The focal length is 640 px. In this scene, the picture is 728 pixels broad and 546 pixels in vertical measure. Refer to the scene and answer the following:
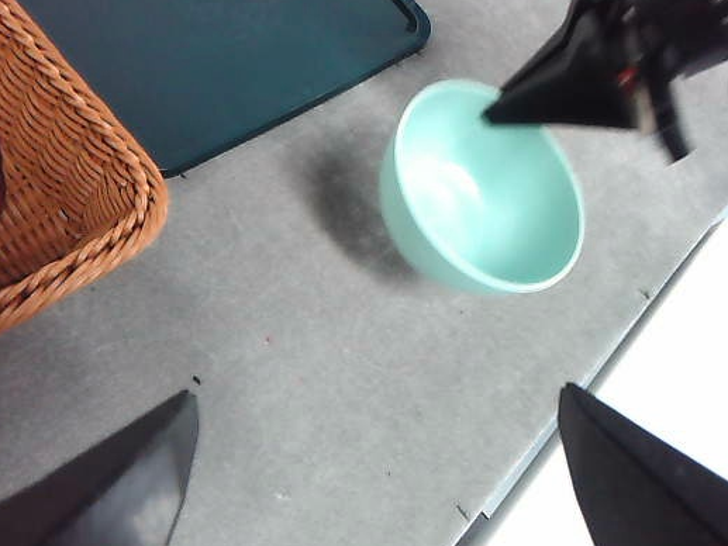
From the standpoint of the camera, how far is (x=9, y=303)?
0.260 meters

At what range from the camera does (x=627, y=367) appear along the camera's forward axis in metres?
0.430

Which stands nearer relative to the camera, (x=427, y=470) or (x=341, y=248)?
(x=427, y=470)

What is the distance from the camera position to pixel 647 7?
11.95 inches

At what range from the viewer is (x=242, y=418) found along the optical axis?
33.4 cm

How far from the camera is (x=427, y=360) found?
382 millimetres

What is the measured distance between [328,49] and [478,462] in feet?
0.967

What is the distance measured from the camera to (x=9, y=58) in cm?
31.7

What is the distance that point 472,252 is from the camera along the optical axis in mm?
406

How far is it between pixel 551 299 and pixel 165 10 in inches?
12.59

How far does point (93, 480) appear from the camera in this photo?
3.54 inches

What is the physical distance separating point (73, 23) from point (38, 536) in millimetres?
388

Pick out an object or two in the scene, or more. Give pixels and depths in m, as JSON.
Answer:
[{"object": "flat dark rectangular tray", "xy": [203, 31], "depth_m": 0.421}]

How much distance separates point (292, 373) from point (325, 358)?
2.2 cm

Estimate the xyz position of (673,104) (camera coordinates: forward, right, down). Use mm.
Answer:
(322, 158, -86)

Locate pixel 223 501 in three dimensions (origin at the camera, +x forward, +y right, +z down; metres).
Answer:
(0.315, -0.068, 0.110)

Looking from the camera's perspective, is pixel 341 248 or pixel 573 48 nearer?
pixel 573 48

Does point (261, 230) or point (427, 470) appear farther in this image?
point (261, 230)
